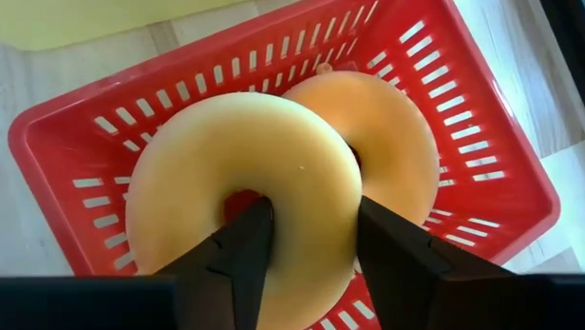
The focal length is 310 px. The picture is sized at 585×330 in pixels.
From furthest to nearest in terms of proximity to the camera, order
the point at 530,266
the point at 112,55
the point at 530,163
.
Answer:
1. the point at 530,266
2. the point at 112,55
3. the point at 530,163

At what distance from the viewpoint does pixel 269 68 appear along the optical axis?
0.124 meters

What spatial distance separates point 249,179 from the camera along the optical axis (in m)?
0.096

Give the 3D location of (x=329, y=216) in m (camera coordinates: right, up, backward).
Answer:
(0.011, -0.015, -0.093)

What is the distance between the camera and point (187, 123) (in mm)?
95

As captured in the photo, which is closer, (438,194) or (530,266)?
(438,194)

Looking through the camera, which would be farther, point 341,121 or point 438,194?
point 438,194

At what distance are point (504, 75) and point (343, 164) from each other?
0.155 m

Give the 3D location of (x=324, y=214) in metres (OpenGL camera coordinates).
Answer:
(0.010, -0.015, -0.093)

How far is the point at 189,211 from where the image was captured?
0.312 ft

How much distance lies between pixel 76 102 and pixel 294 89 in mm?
78

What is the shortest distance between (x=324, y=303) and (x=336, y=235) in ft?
0.079

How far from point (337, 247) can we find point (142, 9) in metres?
0.141

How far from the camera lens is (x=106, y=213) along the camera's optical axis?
0.105m

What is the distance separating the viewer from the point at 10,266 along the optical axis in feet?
0.412

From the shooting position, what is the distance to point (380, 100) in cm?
13.0

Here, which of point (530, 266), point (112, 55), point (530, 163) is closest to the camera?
point (530, 163)

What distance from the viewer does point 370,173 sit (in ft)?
0.432

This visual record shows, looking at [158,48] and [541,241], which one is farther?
[541,241]

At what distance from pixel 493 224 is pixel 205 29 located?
0.160 meters

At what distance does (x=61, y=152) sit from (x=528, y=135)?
23.2 cm

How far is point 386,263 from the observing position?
7.8 cm

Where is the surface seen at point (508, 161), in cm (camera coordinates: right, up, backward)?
(8.9, 0.2, -12.6)
